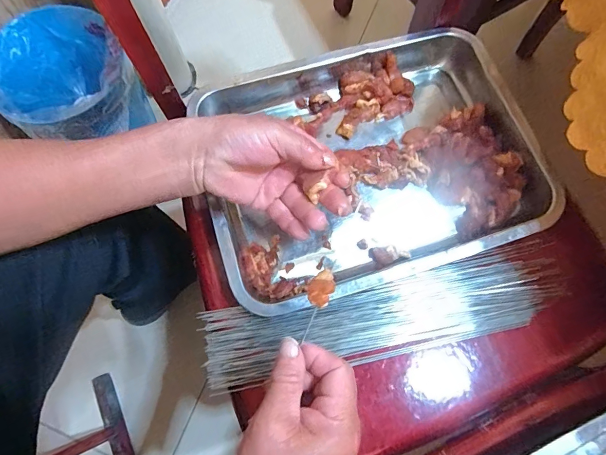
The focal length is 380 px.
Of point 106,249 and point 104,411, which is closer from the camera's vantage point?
point 106,249

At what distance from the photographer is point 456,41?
455mm

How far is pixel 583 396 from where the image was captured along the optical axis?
37.3 centimetres

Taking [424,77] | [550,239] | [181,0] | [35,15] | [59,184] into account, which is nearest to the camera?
[59,184]

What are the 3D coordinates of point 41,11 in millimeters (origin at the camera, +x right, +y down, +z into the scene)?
(-461, -381, 661)

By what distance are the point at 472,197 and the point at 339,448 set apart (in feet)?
0.984

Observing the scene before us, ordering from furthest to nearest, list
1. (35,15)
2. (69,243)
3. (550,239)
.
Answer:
(35,15) → (550,239) → (69,243)

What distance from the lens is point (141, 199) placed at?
0.310m

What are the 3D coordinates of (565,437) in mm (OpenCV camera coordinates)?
(220, 175, 314)

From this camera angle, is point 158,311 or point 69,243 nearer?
point 69,243

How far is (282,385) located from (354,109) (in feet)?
1.049

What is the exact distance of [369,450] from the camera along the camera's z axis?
348 millimetres

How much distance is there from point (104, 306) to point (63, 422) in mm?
219

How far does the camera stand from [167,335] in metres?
0.780

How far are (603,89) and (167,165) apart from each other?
15.78 inches

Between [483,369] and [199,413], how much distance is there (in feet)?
1.898

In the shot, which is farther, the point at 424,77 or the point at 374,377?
the point at 424,77

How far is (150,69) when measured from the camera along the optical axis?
0.356m

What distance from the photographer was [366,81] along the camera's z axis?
44.7 cm

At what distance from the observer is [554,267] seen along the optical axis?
40.0 cm

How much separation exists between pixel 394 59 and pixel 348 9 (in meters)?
0.769

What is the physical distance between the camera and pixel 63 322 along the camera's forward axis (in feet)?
1.311

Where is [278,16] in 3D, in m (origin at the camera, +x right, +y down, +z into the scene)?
(-0.073, -0.625, 1.111)
